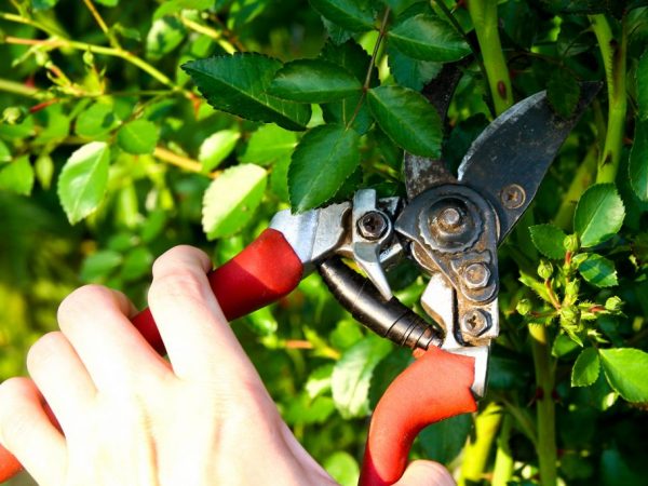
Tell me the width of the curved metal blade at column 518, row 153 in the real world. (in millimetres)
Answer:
24 mm.
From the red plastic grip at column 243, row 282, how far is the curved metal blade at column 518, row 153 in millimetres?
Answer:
102 mm.
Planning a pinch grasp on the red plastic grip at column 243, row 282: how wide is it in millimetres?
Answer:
19 mm.
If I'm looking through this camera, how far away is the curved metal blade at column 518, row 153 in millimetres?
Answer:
545 mm.
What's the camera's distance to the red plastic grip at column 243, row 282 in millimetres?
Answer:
546 mm.
